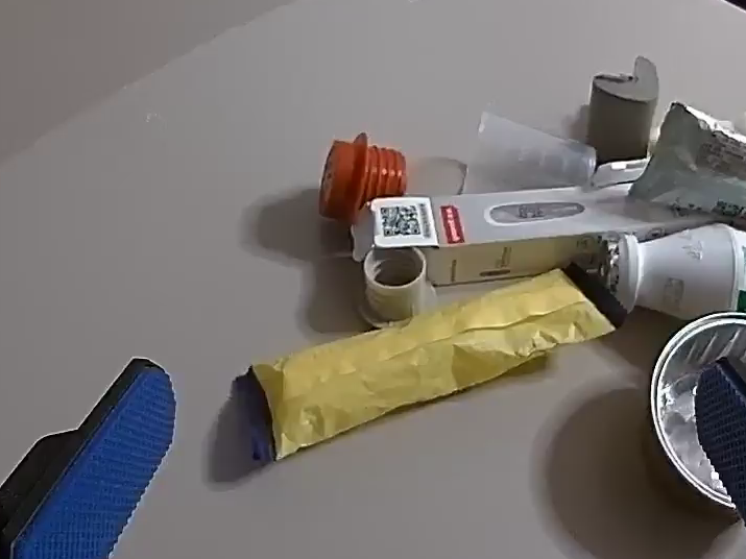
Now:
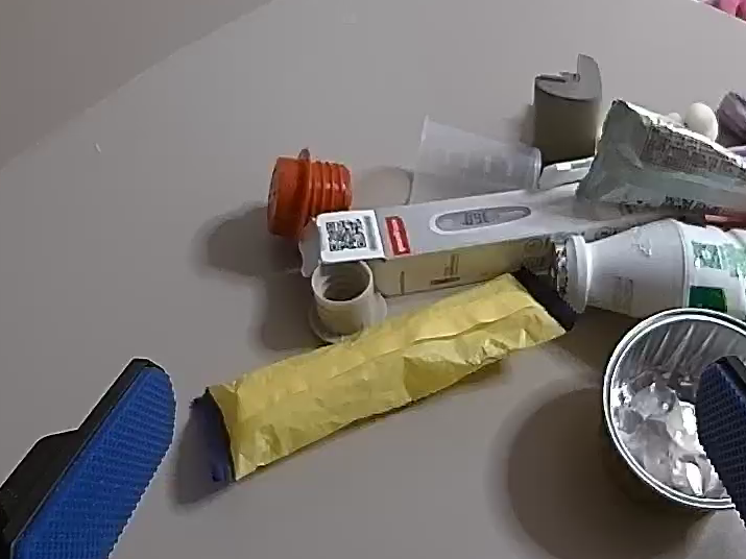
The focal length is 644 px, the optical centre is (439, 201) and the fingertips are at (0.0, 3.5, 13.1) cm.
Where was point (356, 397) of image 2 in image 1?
[403, 383]
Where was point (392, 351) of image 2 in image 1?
[442, 339]
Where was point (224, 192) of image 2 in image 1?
[277, 173]
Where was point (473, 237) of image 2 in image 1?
[526, 230]
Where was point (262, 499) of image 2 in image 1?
[301, 481]
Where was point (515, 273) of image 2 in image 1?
[566, 269]
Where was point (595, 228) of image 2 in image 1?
[647, 229]
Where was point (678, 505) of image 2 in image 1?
[720, 507]
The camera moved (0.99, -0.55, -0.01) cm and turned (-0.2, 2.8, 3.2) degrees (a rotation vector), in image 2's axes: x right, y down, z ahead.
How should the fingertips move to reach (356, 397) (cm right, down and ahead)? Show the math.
In image 1: (403, 383)
Lens distortion: too large to triangulate
Depth ≈ 22.4 cm
Right of the camera ≈ -3.0 cm
Down from the camera ≈ 7.1 cm
From the fingertips = (right, down, depth) − fingertips = (-3.0, 7.1, 22.4) − (0.0, 3.5, 13.1) = (-3.0, 3.6, 9.3) cm
Between the fingers? no
